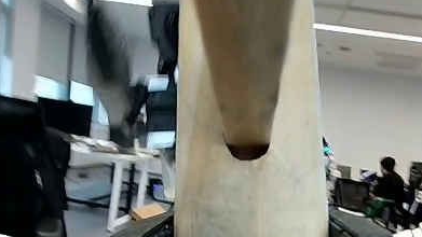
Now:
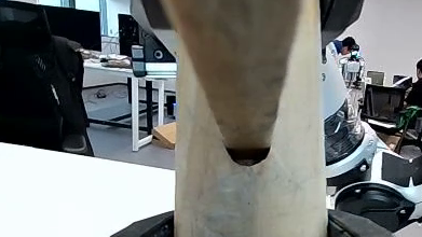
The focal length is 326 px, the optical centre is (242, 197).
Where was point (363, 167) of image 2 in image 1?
out of view
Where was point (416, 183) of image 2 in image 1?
out of view
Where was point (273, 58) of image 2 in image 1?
on the gripper
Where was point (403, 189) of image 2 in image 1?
out of view
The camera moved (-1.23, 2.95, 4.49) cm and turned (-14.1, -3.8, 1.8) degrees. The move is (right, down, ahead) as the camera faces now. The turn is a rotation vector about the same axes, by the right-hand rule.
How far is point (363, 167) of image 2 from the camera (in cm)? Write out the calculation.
Same point in image 1: out of view, so can't triangulate
Depth by eye ≈ 31.2 cm
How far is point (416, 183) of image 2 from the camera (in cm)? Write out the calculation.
Same point in image 1: out of view, so can't triangulate
Depth by eye ≈ 32.2 cm
